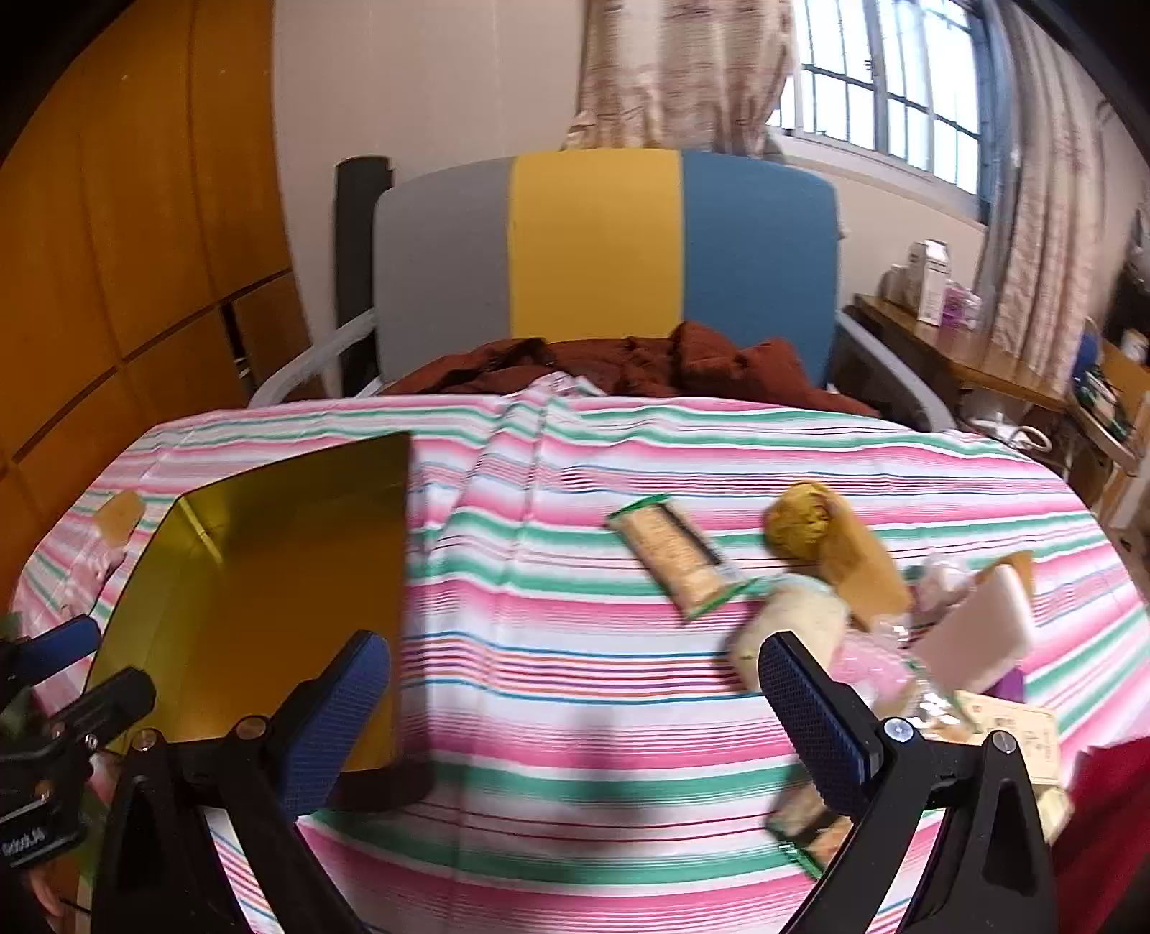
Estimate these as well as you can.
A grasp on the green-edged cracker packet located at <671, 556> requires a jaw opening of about 0.047 m.
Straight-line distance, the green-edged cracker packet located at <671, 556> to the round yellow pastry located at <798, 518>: 0.097 m.
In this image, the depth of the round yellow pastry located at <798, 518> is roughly 0.282 m.
